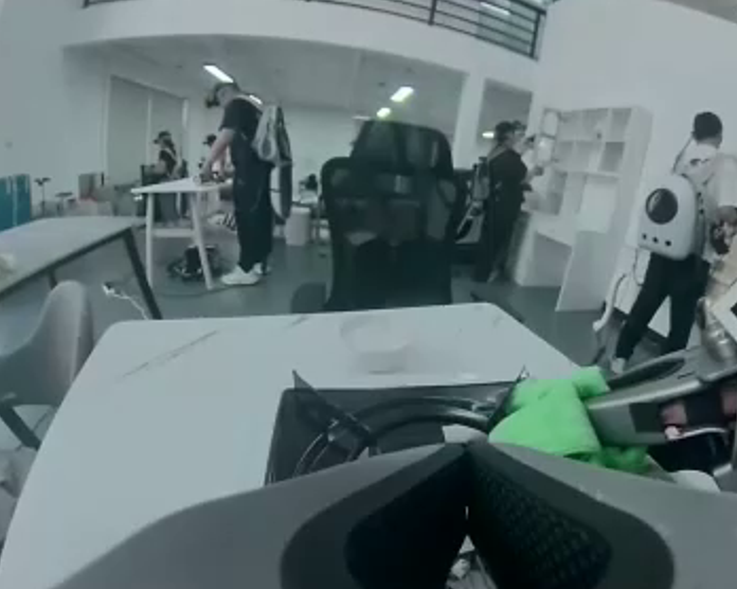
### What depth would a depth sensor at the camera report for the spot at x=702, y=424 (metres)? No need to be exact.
0.1m

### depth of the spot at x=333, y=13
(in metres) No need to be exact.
3.0m

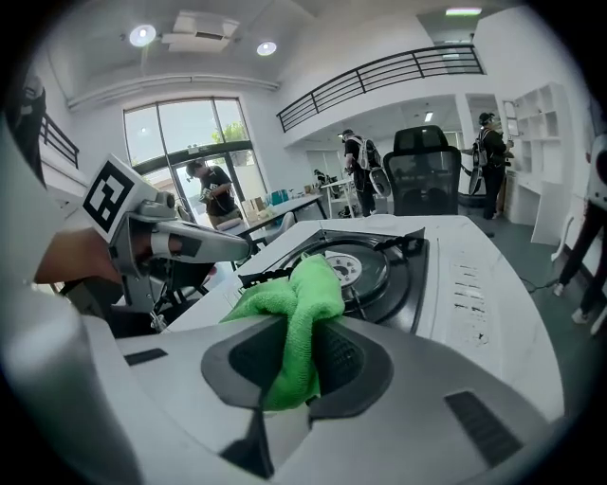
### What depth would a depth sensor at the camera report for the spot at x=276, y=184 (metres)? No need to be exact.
4.5m

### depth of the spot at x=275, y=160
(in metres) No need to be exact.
4.3m

